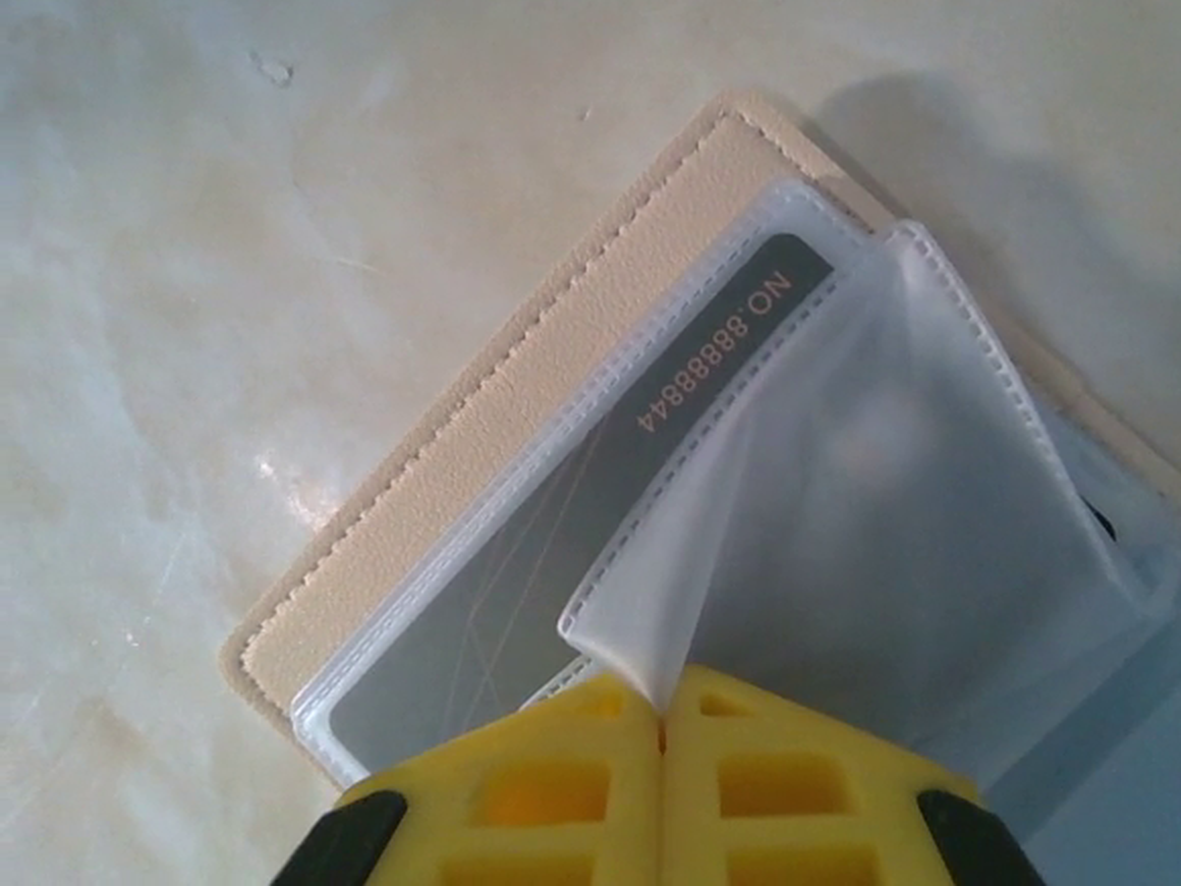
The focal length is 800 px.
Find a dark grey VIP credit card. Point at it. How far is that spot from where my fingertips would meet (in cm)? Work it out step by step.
Where the fingertips would meet: pixel (657, 708), depth ≈ 9.3 cm
Dark grey VIP credit card: pixel (477, 652), depth ≈ 10.4 cm
Ahead = object depth − fingertip depth = 10.4 − 9.3 = 1.1 cm
Right of the fingertips ≈ -2.3 cm
Down from the fingertips ≈ -0.3 cm
Distance = √(ahead² + right² + down²) = √(1.1² + (-2.3)² + (-0.3)²) = 2.6 cm
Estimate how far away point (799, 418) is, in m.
0.091
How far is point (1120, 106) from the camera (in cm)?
10.2
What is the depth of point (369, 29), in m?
0.117
